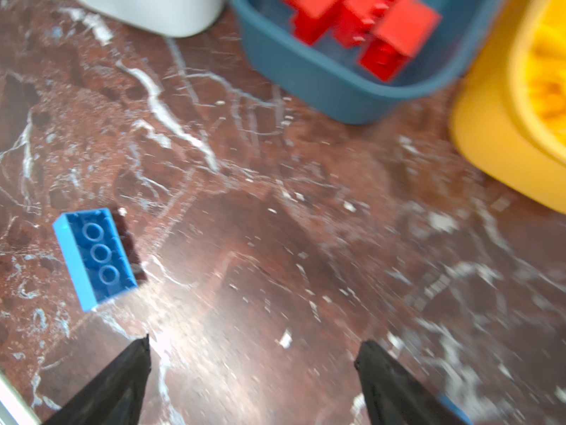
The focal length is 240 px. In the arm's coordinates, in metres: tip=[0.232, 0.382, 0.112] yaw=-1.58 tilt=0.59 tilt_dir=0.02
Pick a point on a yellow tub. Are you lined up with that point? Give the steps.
Yellow tub: at (503, 139)
Spot straight below the gripper: (251, 296)
Gap right in the image ~ 0.155 m
Gap up in the image ~ 0.097 m
Image right, in the arm's axes = (cos(yaw), sin(yaw)) = (cos(-1.58), sin(-1.58)) = (-0.009, -1.000)
Image up, in the arm's axes = (-sin(yaw), cos(yaw)) = (1.000, -0.009)
Move = gap right * image right + gap up * image up = 0.155 * (-0.009, -1.000) + 0.097 * (1.000, -0.009) = (0.096, -0.156) m
New position = tip + move = (0.232, 0.382) + (0.096, -0.156) = (0.328, 0.226) m
Length of the move = sqrt(0.096**2 + (-0.156)**2) = 0.183 m
Lined up (within 0.02 m)? 0.183 >= 0.02, so no
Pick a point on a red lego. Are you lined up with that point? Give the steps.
Red lego: at (409, 22)
Spot straight below the gripper: (251, 296)
Gap right in the image ~ 0.118 m
Gap up in the image ~ 0.189 m
Image right, in the arm's axes = (cos(yaw), sin(yaw)) = (cos(-1.58), sin(-1.58)) = (-0.009, -1.000)
Image up, in the arm's axes = (-sin(yaw), cos(yaw)) = (1.000, -0.009)
Move = gap right * image right + gap up * image up = 0.118 * (-0.009, -1.000) + 0.189 * (1.000, -0.009) = (0.188, -0.120) m
New position = tip + move = (0.232, 0.382) + (0.188, -0.120) = (0.420, 0.262) m
Length of the move = sqrt(0.188**2 + (-0.120)**2) = 0.223 m
Lined up (within 0.02 m)? 0.223 >= 0.02, so no
